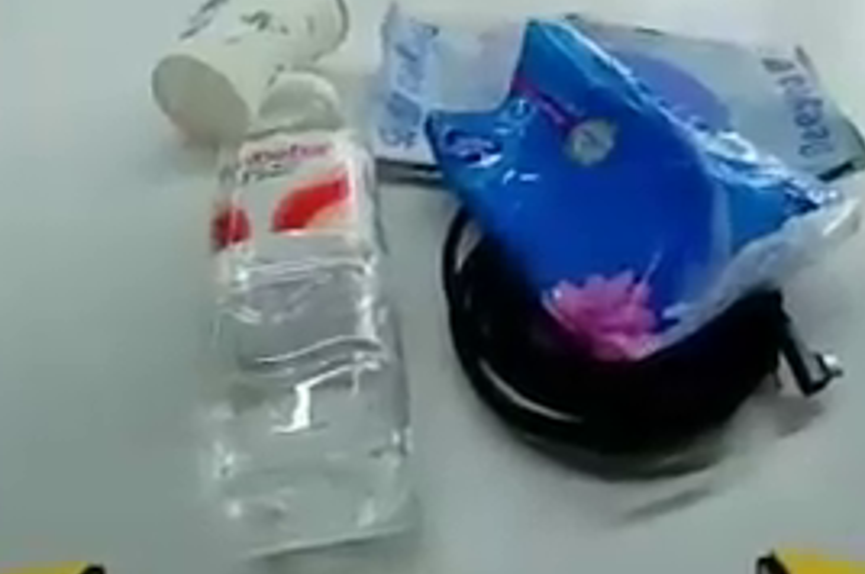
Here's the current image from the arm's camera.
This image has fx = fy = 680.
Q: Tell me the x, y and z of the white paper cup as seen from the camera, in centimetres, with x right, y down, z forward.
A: (-6.9, -11.3, 28.5)
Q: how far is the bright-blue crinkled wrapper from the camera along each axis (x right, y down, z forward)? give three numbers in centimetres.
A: (6.4, -1.7, 19.8)
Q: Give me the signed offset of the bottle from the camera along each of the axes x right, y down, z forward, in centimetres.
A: (-3.0, 3.6, 17.3)
